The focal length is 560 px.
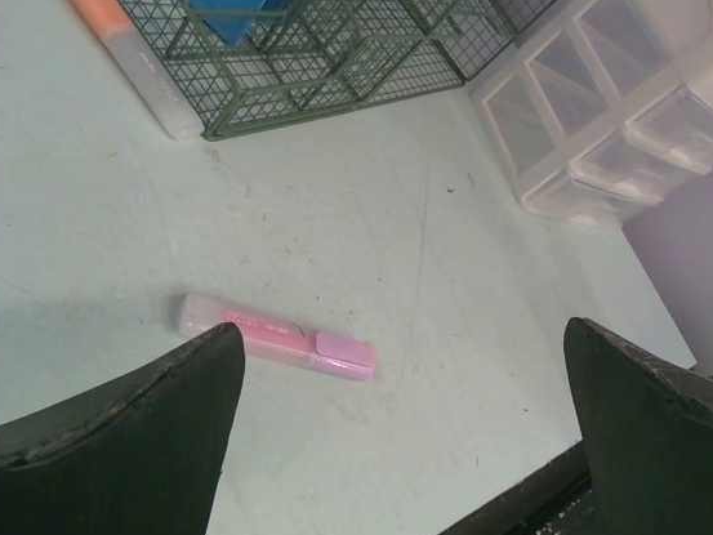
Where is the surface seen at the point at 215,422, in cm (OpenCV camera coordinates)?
(-3.2, 3.6, 13.1)

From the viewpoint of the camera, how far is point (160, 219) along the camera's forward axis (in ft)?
1.046

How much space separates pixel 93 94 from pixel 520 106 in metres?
0.430

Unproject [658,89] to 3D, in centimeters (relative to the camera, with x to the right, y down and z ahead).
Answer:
(27.5, -16.2, 47.8)

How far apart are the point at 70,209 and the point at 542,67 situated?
48.4 cm

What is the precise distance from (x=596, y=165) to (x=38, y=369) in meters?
0.510

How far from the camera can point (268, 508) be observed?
0.900 feet

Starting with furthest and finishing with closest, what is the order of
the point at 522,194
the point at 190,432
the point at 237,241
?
the point at 522,194, the point at 237,241, the point at 190,432

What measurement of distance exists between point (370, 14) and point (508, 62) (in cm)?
16.3

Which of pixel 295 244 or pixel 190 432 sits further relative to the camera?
pixel 295 244

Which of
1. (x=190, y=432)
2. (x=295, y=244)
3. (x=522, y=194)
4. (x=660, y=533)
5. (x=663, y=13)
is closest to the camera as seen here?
(x=660, y=533)

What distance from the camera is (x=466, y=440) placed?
0.375 meters

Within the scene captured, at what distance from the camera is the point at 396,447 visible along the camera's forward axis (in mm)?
337

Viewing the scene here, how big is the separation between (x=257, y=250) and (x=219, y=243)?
0.079ft

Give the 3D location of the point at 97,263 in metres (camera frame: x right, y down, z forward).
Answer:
(-0.127, -0.002, 0.286)

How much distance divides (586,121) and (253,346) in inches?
16.19

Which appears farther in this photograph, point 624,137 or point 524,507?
point 624,137

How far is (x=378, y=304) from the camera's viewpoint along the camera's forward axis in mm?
388

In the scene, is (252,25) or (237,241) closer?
(237,241)

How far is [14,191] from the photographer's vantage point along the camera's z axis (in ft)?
0.918

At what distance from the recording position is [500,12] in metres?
0.663

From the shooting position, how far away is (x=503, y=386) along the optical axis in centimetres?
42.6

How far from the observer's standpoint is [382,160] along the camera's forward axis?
477mm
